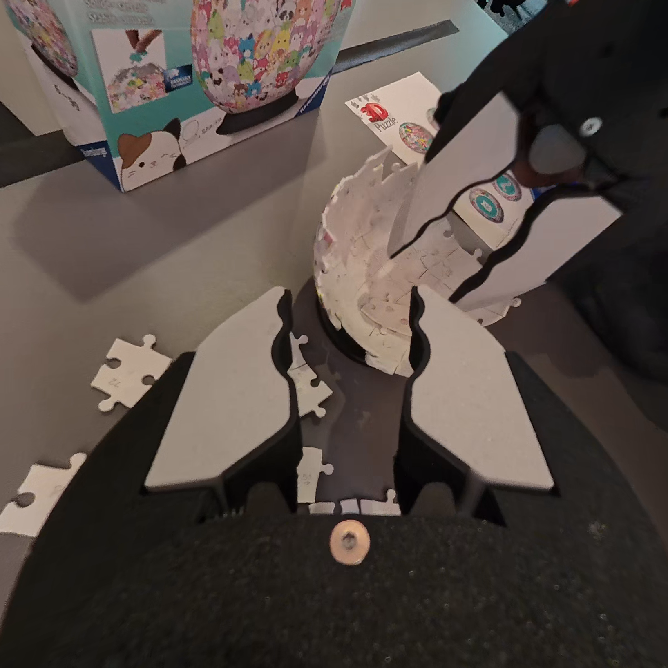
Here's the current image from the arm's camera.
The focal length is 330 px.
the puzzle box near (200, 48) ↔ the leaflet near (391, 121) distance - 21.5 cm
depth of the grey table near (141, 260) - 19.6 cm
range the half-built puzzle ball near (369, 260) to the grey table near (141, 260) - 13.5 cm
